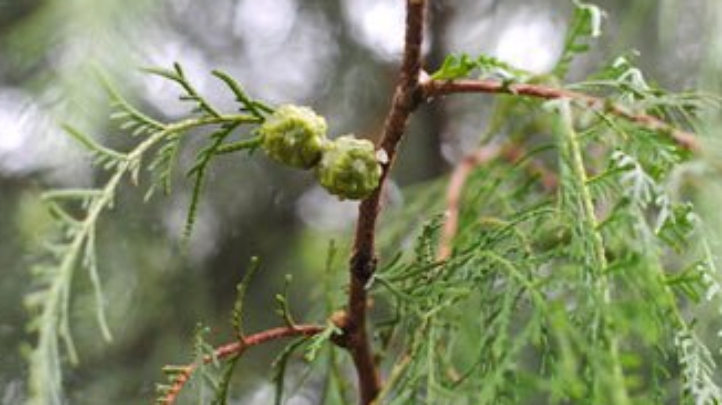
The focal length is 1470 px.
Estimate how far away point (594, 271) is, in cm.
23.0
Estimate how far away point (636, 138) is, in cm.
25.2
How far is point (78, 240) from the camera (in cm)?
24.6
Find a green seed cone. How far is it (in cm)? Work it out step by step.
Pixel: (293, 136)
Endpoints: (262, 127), (324, 144)
Apparent size = sqrt((324 - 262)^2 + (144 - 127)^2) = 64 px
True size ≈ 1.1 cm
Depth = focal length * true size / apparent size = 1470 * 1.1 / 64 = 25.3 cm
